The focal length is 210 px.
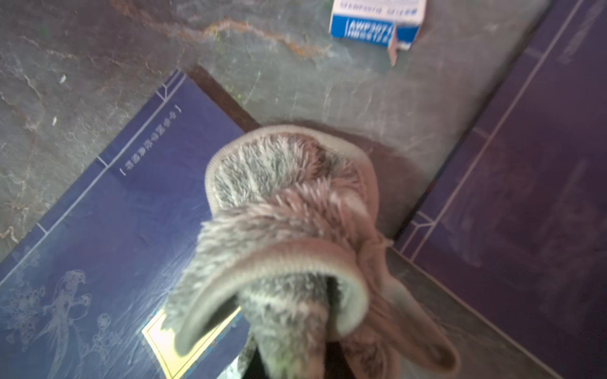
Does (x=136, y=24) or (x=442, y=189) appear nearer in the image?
(x=442, y=189)

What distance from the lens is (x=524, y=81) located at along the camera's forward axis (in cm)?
11.0

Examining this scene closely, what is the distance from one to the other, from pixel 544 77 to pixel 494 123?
33 millimetres

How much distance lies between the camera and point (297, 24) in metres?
0.141

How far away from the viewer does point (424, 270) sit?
0.339 ft

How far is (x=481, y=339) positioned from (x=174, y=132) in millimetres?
195

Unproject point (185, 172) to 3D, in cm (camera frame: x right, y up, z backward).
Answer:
(-6.6, 0.8, -12.4)

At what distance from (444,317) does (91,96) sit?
25.8 centimetres

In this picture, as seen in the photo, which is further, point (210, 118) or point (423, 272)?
point (210, 118)

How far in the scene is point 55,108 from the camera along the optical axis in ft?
0.504

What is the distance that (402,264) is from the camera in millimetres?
113

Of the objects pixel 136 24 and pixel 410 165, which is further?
pixel 136 24

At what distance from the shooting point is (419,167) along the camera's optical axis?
0.391ft

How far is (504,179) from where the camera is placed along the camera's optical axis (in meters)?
0.104

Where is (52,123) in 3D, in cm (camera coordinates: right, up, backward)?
(-17.7, 4.2, -15.2)

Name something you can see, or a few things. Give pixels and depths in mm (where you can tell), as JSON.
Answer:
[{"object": "cover", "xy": [115, 230], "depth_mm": 123}, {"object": "grey fluffy cloth", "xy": [282, 209]}]

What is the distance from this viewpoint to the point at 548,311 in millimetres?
92

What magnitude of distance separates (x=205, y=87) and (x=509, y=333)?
0.667 ft
